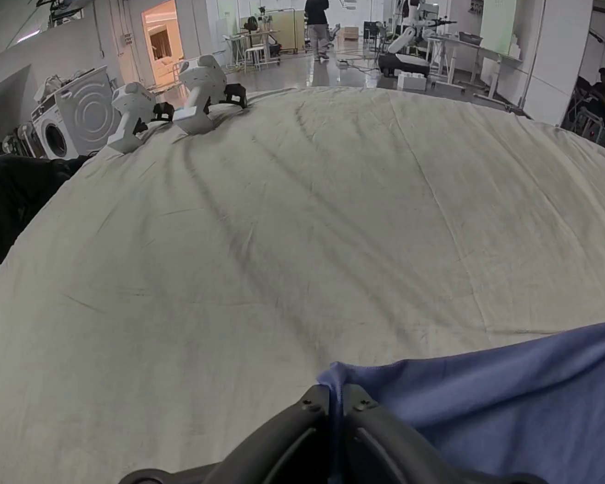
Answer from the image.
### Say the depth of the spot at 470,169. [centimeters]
~33.5 centimetres

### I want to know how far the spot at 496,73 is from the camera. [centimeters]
~268.1 centimetres

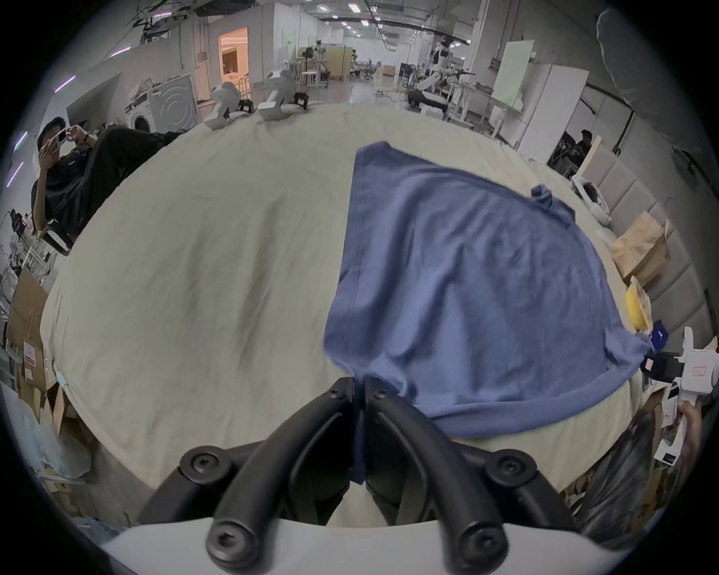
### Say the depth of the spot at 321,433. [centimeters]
~6.4 centimetres

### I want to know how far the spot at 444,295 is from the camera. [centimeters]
~21.0 centimetres

